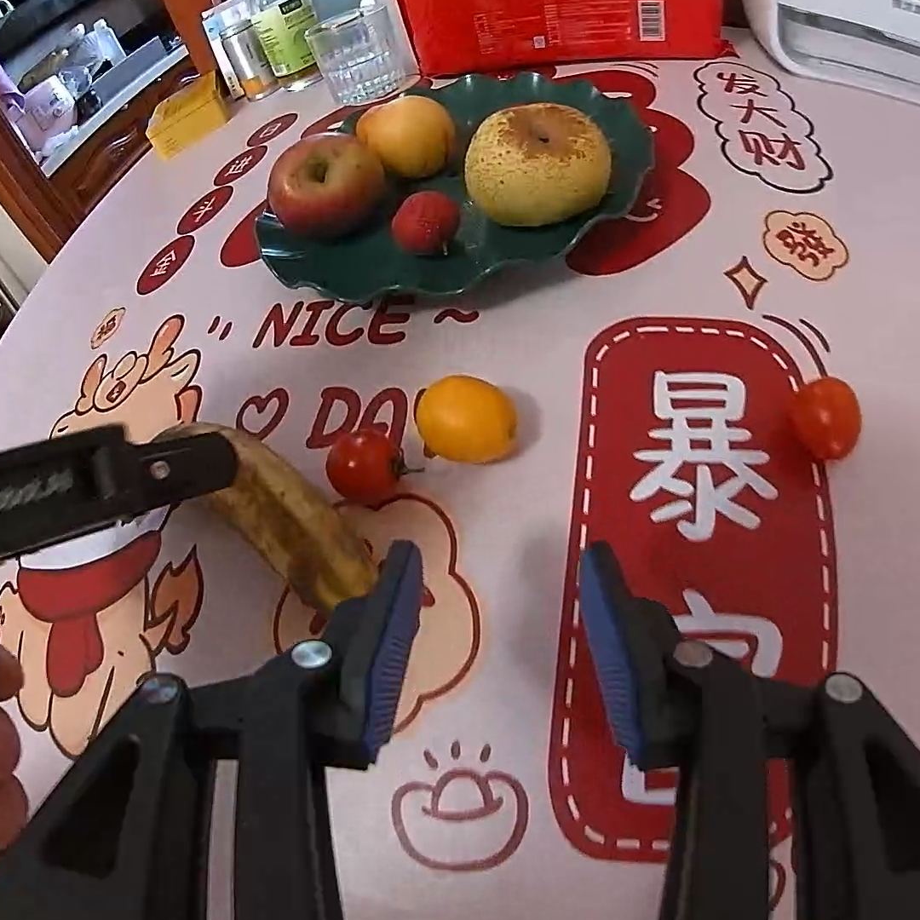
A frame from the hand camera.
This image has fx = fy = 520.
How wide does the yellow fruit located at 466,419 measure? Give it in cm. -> 3.7cm
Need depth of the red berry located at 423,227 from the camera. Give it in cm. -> Its depth is about 23.6cm.
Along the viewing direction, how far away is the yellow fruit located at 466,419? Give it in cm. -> Approximately 17.9cm.
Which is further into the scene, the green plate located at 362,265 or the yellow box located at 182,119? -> The yellow box is farther.
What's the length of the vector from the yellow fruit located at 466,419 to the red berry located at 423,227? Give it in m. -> Estimated: 0.111m.
